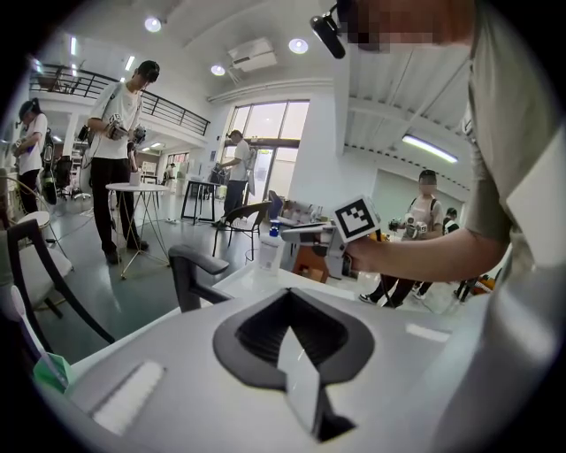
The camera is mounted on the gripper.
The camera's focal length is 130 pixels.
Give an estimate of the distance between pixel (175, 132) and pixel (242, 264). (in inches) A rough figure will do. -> The straight-line distance between pixel (175, 132) and pixel (242, 264) is 230 in.
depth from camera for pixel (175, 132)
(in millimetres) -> Seen from the camera, pixel (175, 132) lies at a depth of 3573 mm.
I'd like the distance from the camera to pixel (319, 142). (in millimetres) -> The camera sees pixel (319, 142) at a depth of 3523 mm.
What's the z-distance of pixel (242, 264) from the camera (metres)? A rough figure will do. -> In this image, the depth of pixel (242, 264) is roughly 1.32 m.
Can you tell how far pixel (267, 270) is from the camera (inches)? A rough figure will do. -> Looking through the camera, pixel (267, 270) is about 18 in away.
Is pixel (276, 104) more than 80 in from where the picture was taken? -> Yes.
